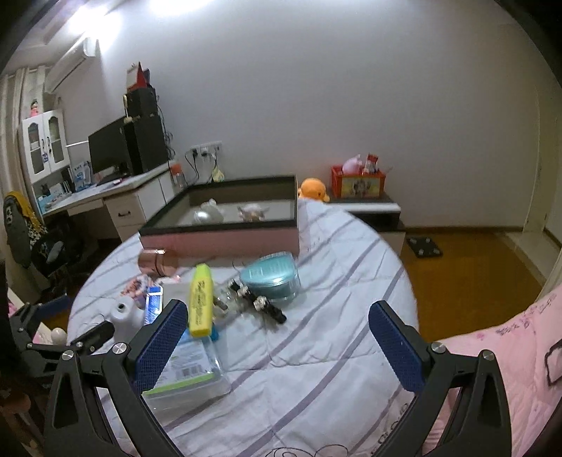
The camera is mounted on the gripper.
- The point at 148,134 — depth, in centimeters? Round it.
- 107 cm
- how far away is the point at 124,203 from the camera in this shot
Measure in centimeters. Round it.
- 101 cm
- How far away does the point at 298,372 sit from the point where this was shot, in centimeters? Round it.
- 16 cm
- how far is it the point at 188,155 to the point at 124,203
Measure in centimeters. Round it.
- 59 cm
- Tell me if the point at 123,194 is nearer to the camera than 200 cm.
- yes
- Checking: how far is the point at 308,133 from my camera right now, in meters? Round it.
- 1.26 m
